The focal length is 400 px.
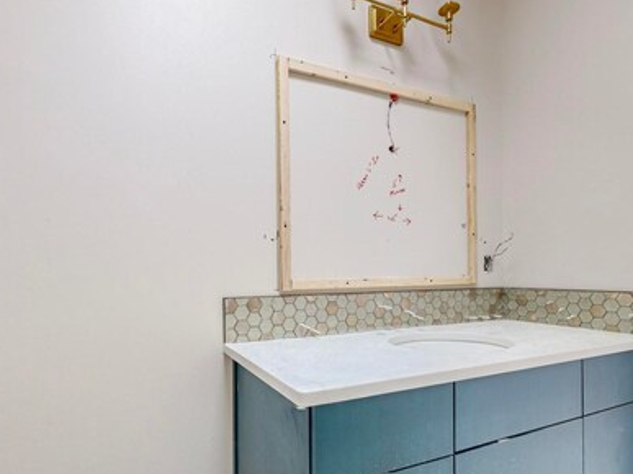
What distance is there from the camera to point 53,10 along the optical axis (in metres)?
1.11

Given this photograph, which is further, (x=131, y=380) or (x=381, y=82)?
(x=381, y=82)

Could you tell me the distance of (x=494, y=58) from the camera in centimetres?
197

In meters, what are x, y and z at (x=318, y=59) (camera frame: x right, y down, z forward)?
(0.00, -0.62, 1.49)

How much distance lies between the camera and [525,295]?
180cm

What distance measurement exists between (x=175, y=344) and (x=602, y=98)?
1766 millimetres

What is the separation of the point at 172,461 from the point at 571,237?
5.52 feet

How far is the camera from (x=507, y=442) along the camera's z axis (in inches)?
39.4

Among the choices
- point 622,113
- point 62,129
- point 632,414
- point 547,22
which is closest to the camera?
point 62,129

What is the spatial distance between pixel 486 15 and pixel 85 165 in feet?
6.06

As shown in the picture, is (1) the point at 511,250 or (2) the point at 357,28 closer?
(2) the point at 357,28

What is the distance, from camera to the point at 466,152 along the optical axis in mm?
1833

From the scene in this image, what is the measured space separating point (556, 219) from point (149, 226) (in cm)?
158

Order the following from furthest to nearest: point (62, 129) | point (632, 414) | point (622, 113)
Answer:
1. point (622, 113)
2. point (632, 414)
3. point (62, 129)

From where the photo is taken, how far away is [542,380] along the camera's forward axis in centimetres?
109

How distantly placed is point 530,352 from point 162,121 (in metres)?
1.25

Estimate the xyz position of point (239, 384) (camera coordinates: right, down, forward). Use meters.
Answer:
(-0.25, 0.47, 1.20)

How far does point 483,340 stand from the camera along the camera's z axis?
4.57 ft

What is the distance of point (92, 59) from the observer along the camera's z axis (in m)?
1.14

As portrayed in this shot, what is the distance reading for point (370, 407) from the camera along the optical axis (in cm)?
82

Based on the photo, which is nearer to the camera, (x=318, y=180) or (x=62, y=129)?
(x=62, y=129)

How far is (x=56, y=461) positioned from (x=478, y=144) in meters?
1.96

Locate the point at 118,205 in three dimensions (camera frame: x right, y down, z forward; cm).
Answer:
(-58, -9, 113)
